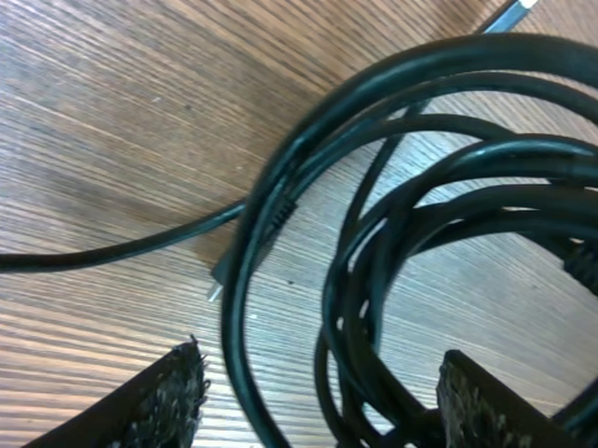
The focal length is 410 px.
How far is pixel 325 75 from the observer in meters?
0.150

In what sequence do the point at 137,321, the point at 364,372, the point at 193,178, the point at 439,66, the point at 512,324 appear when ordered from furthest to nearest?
the point at 512,324 → the point at 137,321 → the point at 193,178 → the point at 364,372 → the point at 439,66

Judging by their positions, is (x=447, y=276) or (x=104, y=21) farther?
(x=447, y=276)

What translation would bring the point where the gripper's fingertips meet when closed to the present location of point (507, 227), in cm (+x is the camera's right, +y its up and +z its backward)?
(4.9, 3.3, -0.6)

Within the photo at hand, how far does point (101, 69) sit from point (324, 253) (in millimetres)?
115

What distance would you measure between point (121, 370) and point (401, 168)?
157mm

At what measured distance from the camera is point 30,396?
180 millimetres

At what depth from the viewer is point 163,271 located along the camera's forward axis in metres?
0.170

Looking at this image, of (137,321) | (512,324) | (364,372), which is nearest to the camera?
(364,372)

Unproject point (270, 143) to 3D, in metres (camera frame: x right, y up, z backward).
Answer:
(-0.011, 0.031, -0.157)

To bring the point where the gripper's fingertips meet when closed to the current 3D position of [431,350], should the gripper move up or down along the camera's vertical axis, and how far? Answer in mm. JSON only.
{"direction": "down", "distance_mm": 49}

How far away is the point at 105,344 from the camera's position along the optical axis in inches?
7.02

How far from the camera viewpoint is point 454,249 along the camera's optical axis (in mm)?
218

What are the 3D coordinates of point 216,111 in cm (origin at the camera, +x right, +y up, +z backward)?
(-2.9, 4.0, -14.5)

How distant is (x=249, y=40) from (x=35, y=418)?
187mm

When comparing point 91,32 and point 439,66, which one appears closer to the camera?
point 439,66

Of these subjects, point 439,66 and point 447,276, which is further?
point 447,276

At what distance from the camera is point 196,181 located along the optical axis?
6.11 inches

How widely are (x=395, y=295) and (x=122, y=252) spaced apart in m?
0.139

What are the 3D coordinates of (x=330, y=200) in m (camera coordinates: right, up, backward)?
(0.014, 0.010, -0.178)

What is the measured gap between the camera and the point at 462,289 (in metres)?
0.238

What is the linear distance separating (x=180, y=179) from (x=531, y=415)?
0.131m

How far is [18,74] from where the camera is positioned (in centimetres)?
12.3

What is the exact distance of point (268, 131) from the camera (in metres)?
0.154

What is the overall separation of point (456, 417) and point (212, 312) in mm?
129

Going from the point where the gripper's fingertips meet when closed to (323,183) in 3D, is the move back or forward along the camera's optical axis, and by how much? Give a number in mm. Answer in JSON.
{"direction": "forward", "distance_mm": 78}

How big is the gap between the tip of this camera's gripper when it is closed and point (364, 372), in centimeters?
2.9
